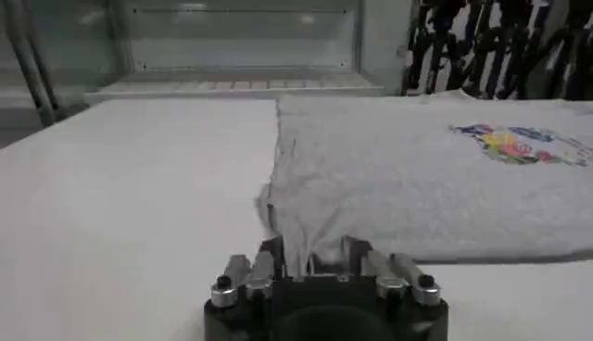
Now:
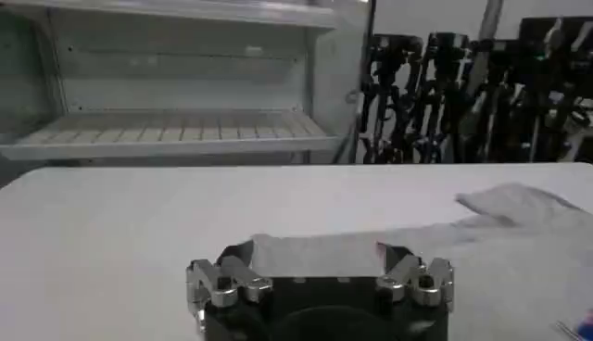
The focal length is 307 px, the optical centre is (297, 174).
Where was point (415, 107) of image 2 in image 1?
[474, 61]
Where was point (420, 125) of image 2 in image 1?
[479, 79]
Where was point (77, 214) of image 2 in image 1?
[144, 126]
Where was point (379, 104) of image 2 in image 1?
[433, 55]
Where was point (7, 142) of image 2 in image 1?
[89, 91]
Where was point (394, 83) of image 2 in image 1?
[450, 30]
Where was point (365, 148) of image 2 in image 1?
hidden
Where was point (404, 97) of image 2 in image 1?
[461, 43]
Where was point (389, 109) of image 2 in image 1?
[444, 58]
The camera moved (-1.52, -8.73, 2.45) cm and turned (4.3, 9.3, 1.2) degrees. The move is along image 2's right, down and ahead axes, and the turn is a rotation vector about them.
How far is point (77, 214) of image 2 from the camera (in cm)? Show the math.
In image 1: (144, 126)
Lens distortion: small
With the camera's turn undone = (144, 126) rotated by (-4.3, -9.3, -1.2) degrees = (77, 150)
Disparity in y = 150 − 214 = -64 px
Pixels from centre = 150 − 174 = -24 px
Depth = (focal length × move down − pixels from centre × move ahead) / disparity = (307 × (-8.73) − (-24) × 2.45) / (-64) = (-2680.11 − (-58.8)) / (-64) = -2621.31 / (-64) = 41.0 cm
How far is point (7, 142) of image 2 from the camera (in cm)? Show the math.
In image 1: (89, 91)
Lens distortion: small
With the camera's turn undone = (89, 91) rotated by (-4.3, -9.3, -1.2) degrees = (10, 111)
Disparity in y = 111 − 142 = -31 px
Pixels from centre = 111 − 174 = -63 px
Depth = (focal length × move down − pixels from centre × move ahead) / disparity = (307 × (-8.73) − (-63) × 2.45) / (-31) = (-2680.11 − (-154.35)) / (-31) = -2525.76 / (-31) = 81.5 cm
